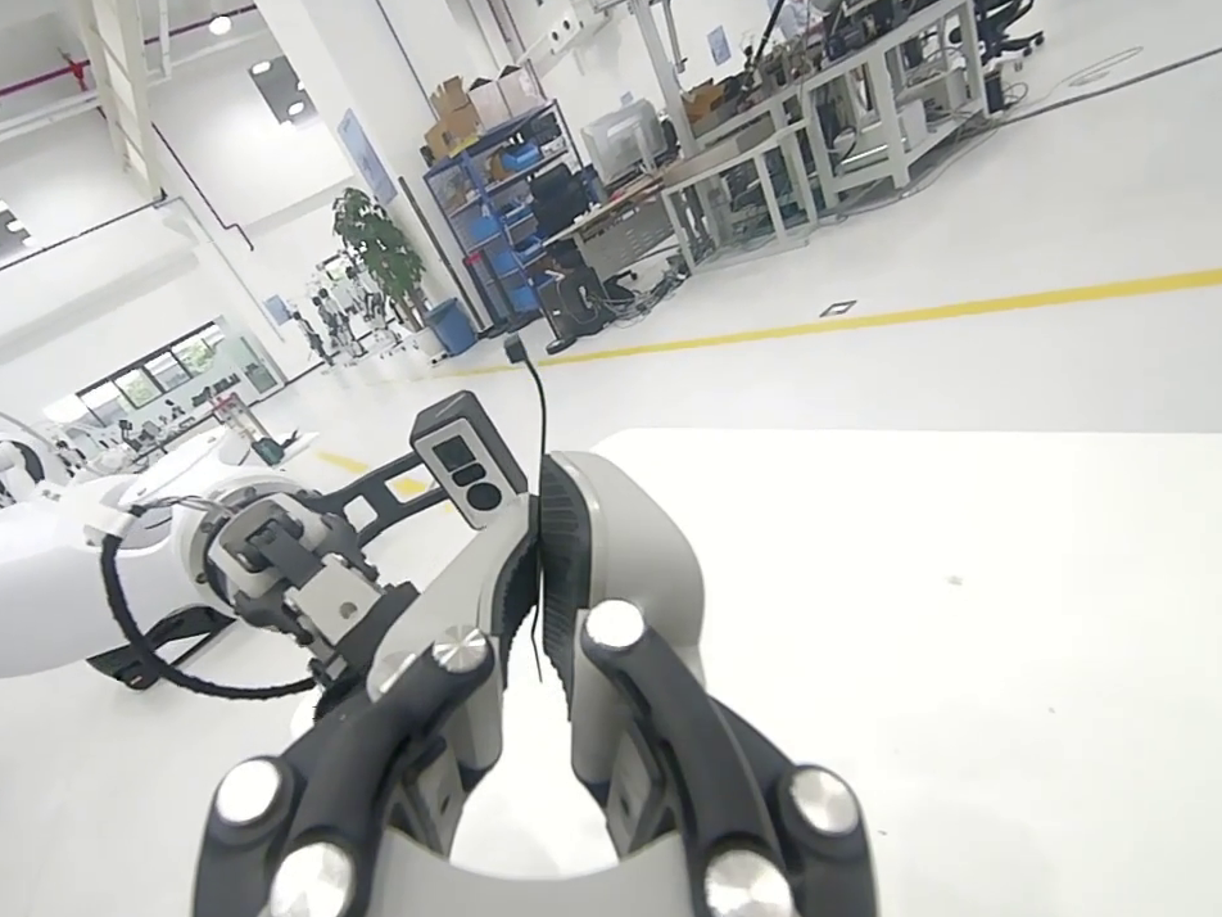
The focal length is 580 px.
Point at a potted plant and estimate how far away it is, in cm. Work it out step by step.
Position in the image: (369, 234)
Edge pixels: (339, 196), (424, 304)
Span in pixels = sqrt((424 - 339)**2 + (304 - 196)**2) = 137 px
Physical span ~ 120.7 cm
Distance from the camera = focal length * physical span / span in pixels = 580 * 120.7 / 137 = 511.0 cm
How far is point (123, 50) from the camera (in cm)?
518.3
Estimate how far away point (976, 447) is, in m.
0.473
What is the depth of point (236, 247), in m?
6.177
